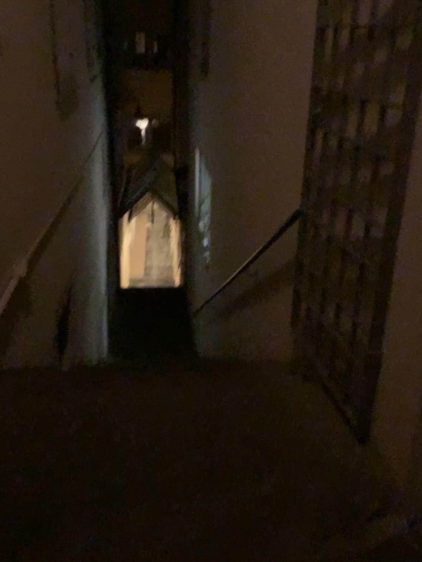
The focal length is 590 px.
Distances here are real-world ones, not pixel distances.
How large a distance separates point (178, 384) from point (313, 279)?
0.73m

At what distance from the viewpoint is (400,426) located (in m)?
1.80

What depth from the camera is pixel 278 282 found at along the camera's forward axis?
3.94m

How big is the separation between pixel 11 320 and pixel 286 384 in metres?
2.14

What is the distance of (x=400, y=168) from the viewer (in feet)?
5.72

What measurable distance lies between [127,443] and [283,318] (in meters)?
2.03

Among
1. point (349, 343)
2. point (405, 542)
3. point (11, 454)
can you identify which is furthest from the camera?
point (349, 343)

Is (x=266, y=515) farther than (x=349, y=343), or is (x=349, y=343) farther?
(x=349, y=343)

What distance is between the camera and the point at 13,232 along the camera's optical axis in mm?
3882

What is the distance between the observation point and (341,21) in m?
2.16

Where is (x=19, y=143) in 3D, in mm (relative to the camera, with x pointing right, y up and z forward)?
(-1290, 929, 3970)

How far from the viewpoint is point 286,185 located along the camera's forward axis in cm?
374

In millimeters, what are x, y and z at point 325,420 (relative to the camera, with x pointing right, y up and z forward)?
(437, -536, 2274)

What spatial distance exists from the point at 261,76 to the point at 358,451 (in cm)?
267

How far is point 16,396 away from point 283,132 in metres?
2.32

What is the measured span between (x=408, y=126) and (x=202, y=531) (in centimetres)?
133

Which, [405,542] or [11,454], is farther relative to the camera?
[11,454]

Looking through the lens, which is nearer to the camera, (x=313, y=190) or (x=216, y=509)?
(x=216, y=509)

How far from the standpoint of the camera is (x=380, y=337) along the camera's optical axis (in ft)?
6.28

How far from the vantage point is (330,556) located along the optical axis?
1.68 metres

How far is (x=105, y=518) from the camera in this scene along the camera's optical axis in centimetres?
181

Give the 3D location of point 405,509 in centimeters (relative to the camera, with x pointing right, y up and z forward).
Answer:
(59, -70, 181)

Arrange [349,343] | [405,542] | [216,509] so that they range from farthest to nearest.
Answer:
[349,343], [216,509], [405,542]
